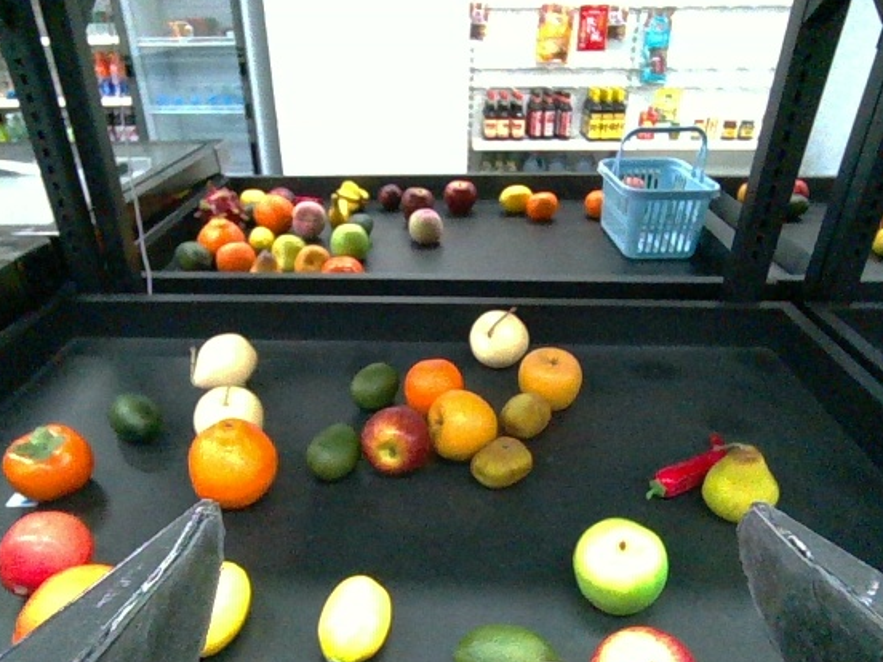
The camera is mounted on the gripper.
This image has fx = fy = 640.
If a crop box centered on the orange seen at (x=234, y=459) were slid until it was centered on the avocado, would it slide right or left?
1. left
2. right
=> 2.
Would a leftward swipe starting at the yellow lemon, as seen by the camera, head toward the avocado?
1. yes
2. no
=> 2.
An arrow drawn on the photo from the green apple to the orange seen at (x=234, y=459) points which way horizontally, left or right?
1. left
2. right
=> 1.
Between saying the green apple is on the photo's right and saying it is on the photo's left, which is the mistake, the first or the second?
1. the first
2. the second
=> 2.
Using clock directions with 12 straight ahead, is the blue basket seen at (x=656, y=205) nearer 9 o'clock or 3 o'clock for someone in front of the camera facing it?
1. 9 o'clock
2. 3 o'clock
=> 1.
